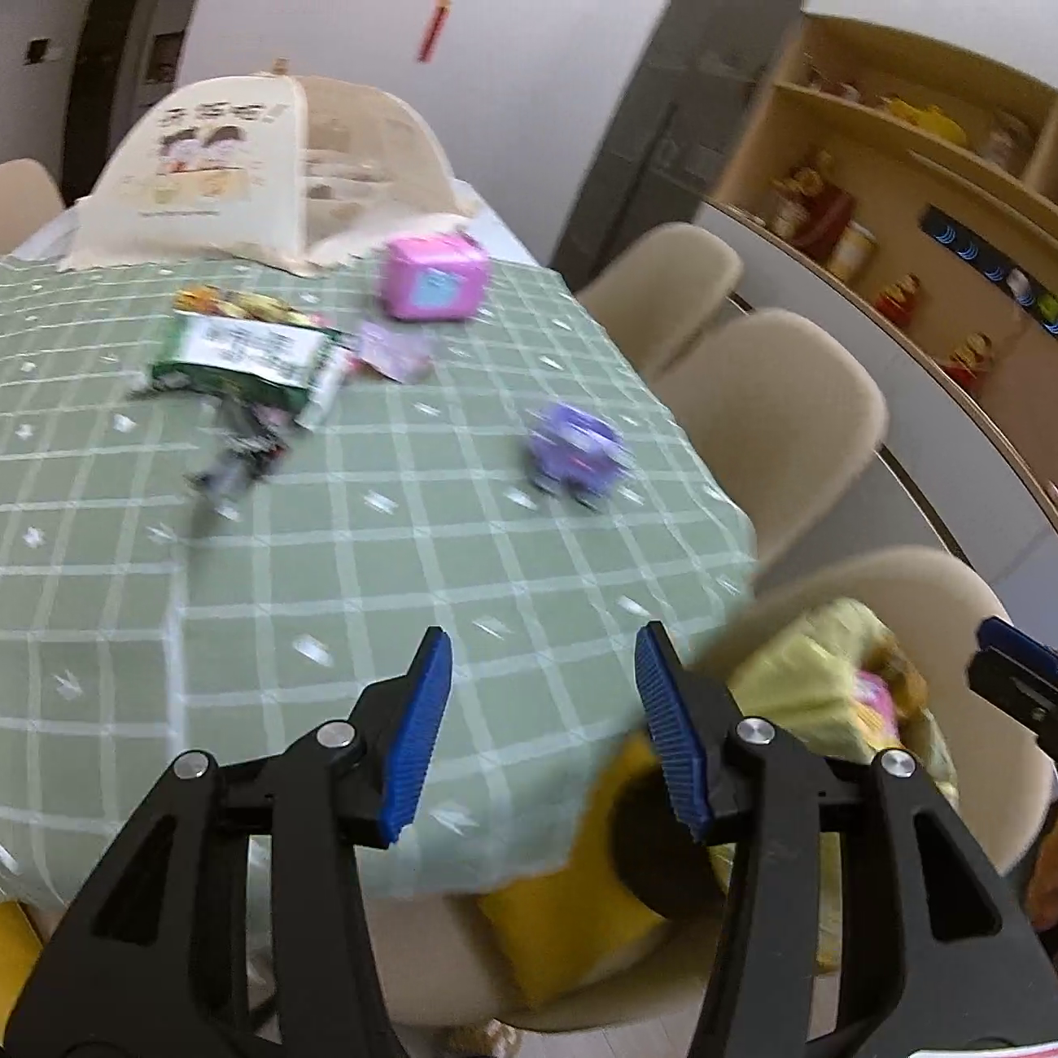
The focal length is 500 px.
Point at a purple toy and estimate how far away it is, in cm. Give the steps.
Pixel: (579, 453)
Opposite edges: (529, 438), (628, 472)
Size in the image = √((628 - 529)² + (472 - 438)²) = 105 px
Real size ≈ 7.8 cm
Distance from the camera = focal length × real size / size in the image = 500 × 7.8 / 105 = 37.1 cm
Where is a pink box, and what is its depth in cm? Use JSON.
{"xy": [434, 277], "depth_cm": 42.9}
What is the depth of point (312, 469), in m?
0.304
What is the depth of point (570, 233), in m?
1.931
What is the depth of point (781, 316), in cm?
78.2
